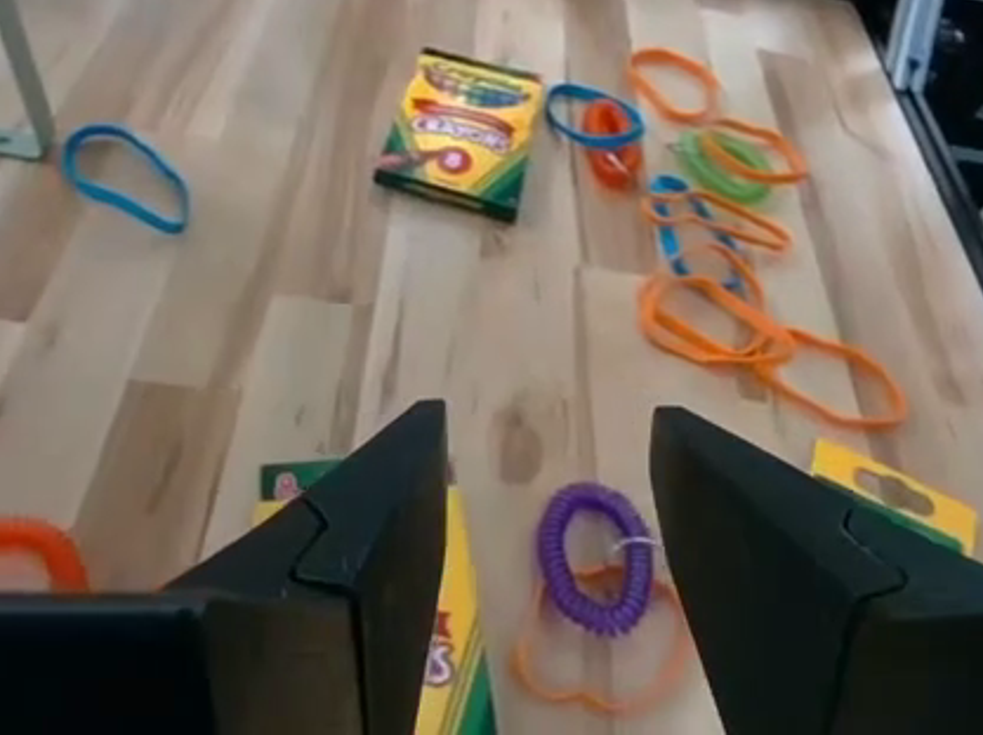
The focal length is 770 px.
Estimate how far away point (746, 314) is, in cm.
35.3
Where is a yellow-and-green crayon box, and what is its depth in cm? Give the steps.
Pixel: (453, 159)
Edge pixels: (398, 112), (527, 149)
Size in pixels = √((527 − 398)² + (149 − 112)²) = 134 px
Actual size ≈ 6.8 cm
Distance from the camera = focal length × actual size / size in pixels = 770 × 6.8 / 134 = 39.1 cm
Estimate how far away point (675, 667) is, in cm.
26.1
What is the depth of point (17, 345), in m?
0.290
